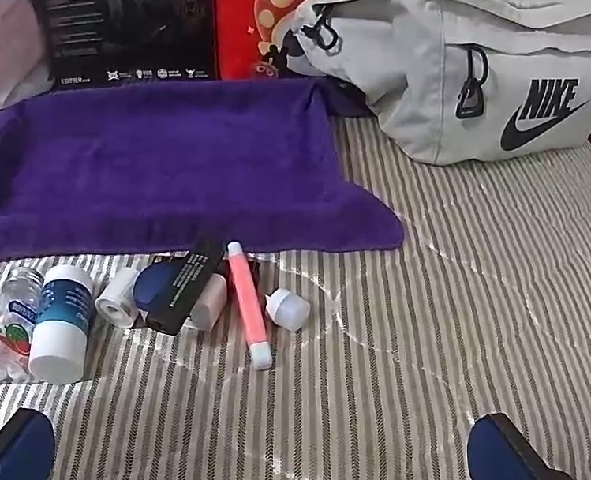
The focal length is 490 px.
the grey Nike waist bag @ (473, 69) range from camera = 38.7 centimeters
the small white cap @ (287, 308) distance from lens = 30.4 centimeters
farther from lens, the pink highlighter @ (249, 310) or the purple towel @ (158, 164) = the purple towel
the black bar @ (185, 286) depth value = 28.8 centimeters
closer to viewer the spot at pixel (316, 13) vs the small white roll @ (116, 295) = the small white roll @ (116, 295)
real distance the spot at pixel (316, 13) to the purple towel @ (158, 164) = 20.7 centimeters
